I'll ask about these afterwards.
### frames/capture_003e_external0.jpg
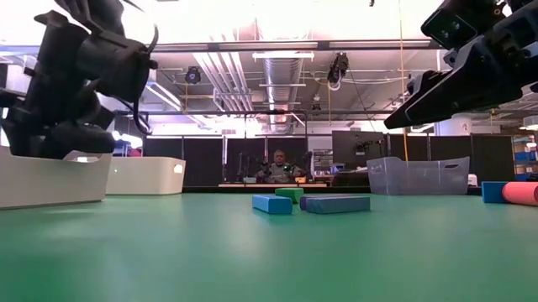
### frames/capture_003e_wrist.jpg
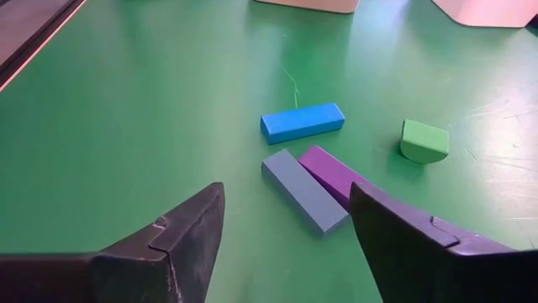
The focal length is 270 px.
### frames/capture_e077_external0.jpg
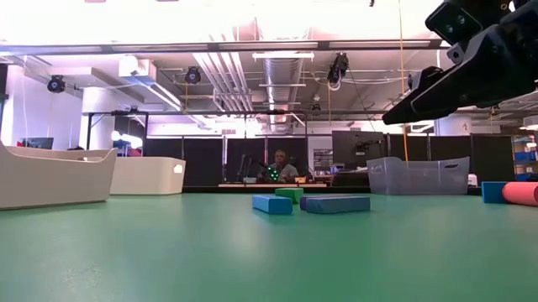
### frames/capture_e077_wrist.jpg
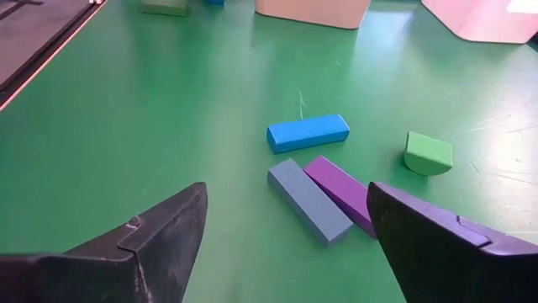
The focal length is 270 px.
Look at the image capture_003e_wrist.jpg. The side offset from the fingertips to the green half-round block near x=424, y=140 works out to 4.9 in right.
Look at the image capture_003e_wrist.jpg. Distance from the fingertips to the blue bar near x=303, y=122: 5.8 in.
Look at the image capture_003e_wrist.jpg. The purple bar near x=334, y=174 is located 4.4 in from the end effector's fingertips.
